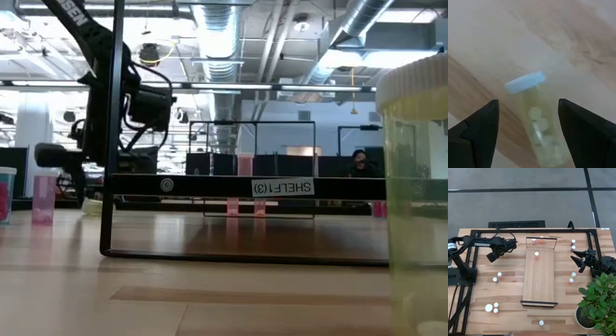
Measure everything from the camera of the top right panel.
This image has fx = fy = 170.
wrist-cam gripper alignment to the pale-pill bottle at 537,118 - 0.8 centimetres right, 1.8 centimetres down
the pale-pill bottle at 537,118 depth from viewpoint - 12.8 centimetres
